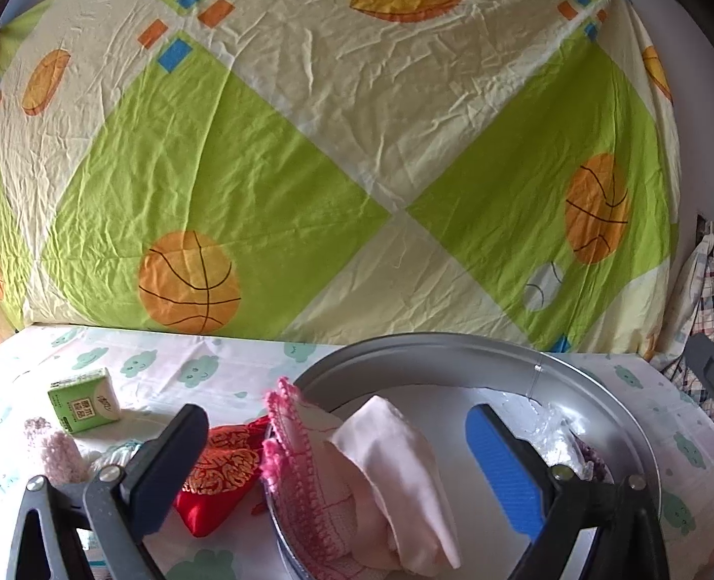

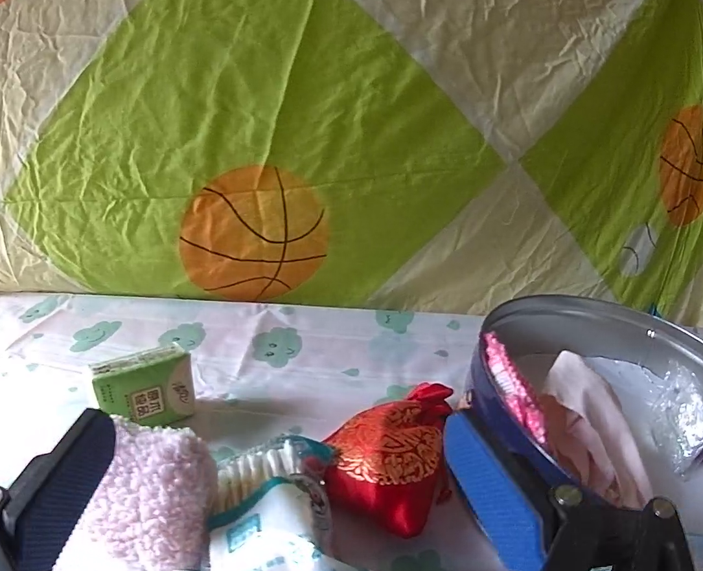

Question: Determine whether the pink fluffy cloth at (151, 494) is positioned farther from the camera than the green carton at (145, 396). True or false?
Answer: false

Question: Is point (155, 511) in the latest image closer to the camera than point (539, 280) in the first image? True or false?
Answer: true

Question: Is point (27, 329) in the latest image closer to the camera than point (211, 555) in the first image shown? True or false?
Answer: false

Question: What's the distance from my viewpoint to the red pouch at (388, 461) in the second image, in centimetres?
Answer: roughly 18.5cm

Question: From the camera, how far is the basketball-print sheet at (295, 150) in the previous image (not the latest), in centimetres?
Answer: roughly 29.2cm

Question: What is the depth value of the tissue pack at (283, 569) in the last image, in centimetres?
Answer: roughly 11.0cm

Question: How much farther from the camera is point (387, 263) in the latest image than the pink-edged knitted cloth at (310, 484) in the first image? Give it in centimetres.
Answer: 28.0cm

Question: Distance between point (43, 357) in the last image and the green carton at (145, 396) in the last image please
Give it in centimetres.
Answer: roughly 17.1cm

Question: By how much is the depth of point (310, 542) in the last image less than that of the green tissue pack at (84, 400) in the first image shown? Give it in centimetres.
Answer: 6.6cm

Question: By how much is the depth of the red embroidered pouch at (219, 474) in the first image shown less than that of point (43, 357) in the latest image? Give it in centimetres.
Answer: 13.0cm

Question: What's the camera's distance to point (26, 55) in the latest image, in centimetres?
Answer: roughly 26.0cm

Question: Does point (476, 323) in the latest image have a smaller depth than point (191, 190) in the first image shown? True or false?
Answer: false

